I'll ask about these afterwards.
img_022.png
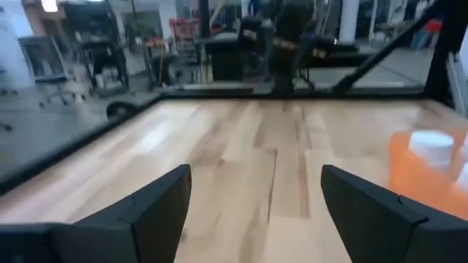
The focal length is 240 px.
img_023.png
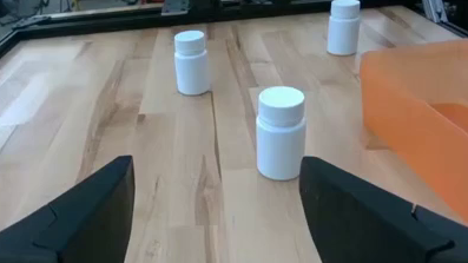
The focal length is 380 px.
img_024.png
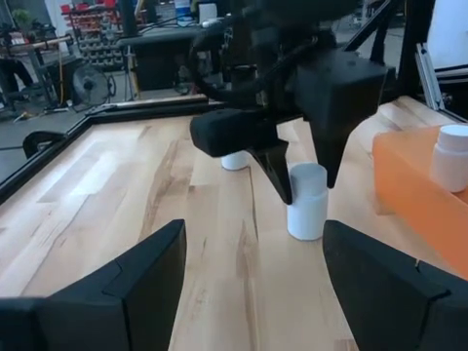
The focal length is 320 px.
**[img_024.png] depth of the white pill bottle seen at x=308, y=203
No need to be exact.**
31 cm or so.

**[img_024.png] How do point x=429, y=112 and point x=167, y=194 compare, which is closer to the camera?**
Point x=167, y=194 is closer.

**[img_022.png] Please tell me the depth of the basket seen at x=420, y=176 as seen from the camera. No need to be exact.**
That's 25 cm.

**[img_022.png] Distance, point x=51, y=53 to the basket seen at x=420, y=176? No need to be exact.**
Around 395 cm, point to point.

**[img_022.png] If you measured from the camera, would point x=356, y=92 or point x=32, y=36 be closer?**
The nearer one is point x=356, y=92.

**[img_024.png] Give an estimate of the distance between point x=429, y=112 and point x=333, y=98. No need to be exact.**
approx 48 cm

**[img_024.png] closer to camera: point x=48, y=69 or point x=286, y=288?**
Point x=286, y=288, by the look of it.

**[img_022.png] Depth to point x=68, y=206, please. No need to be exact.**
About 33 cm from the camera.

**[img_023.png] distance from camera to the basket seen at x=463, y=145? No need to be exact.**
About 27 cm from the camera.

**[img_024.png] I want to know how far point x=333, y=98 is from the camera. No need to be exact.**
Estimated at 21 cm.

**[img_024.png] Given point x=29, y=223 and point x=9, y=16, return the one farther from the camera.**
It's point x=9, y=16.

